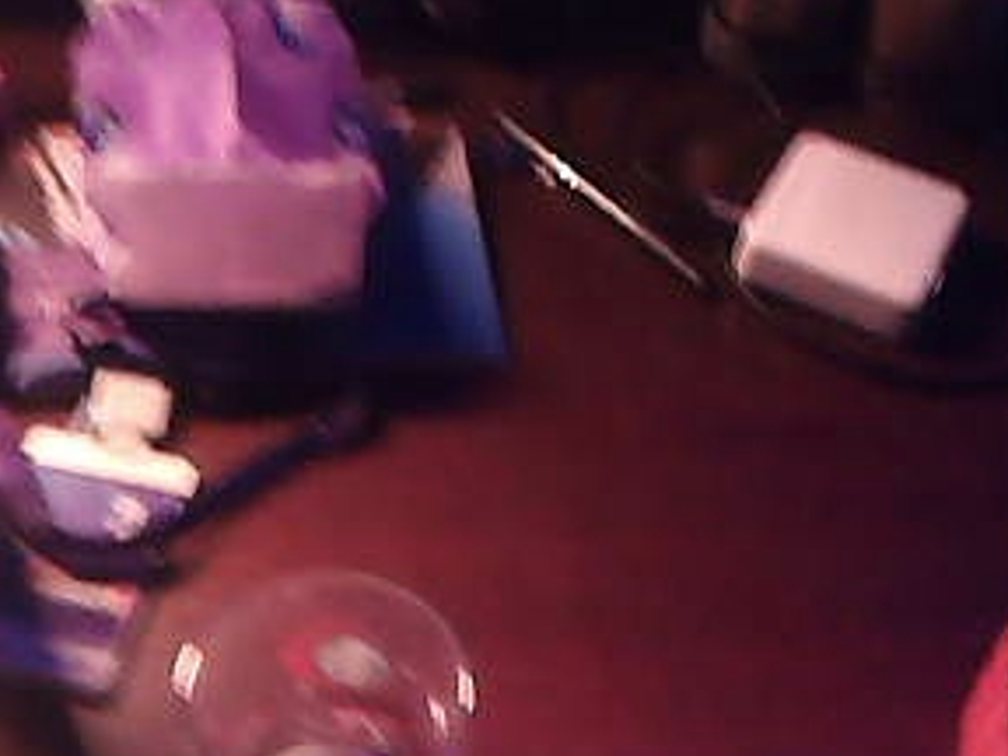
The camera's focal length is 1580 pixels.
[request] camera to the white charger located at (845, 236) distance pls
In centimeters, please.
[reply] The white charger located at (845, 236) sits about 66.4 centimeters away.
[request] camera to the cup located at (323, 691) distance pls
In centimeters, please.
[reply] The cup located at (323, 691) sits about 49.4 centimeters away.
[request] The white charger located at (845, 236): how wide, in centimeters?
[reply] Somewhere near 8.2 centimeters.
